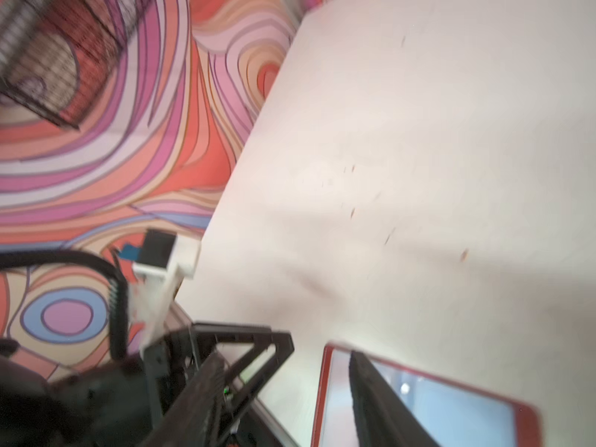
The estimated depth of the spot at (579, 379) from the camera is 6.6 inches.
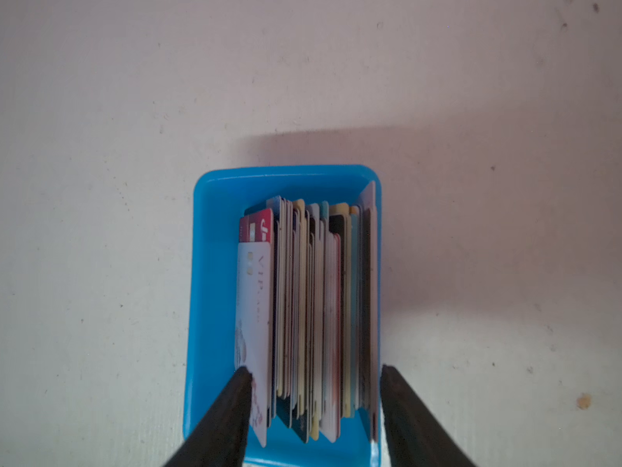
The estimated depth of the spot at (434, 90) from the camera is 6.1 inches.
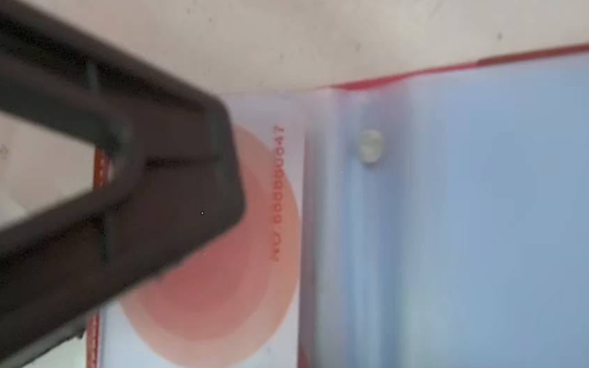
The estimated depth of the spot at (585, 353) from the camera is 3.5 inches.
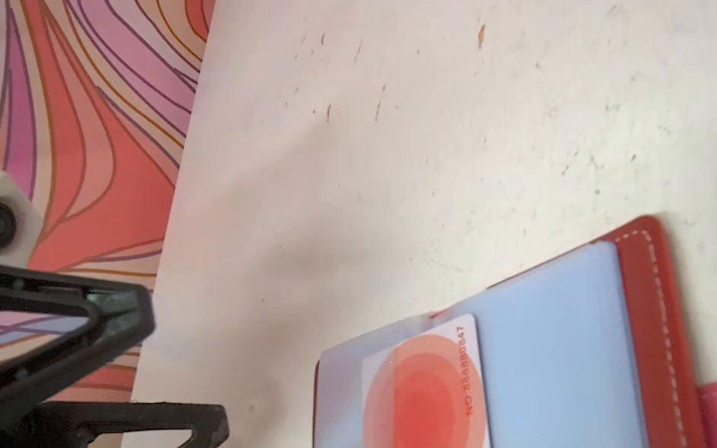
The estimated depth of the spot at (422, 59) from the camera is 9.6 inches.
